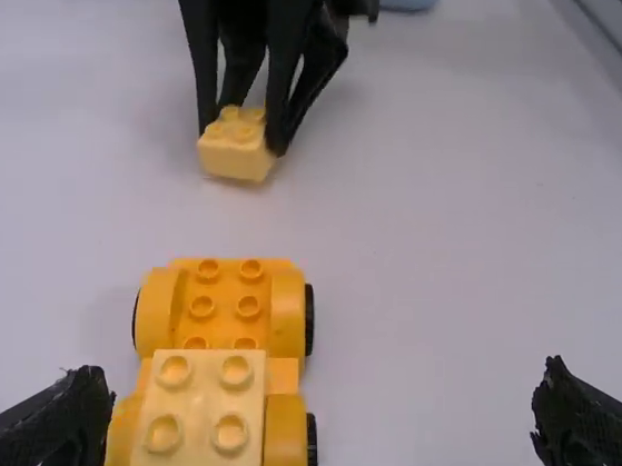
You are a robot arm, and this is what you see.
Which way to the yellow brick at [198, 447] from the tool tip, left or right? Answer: left
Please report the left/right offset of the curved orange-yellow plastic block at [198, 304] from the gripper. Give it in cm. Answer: 4 left
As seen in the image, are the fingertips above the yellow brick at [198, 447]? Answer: yes
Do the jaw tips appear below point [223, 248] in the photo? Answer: yes
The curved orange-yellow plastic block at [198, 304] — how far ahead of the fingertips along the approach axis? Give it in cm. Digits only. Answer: 6
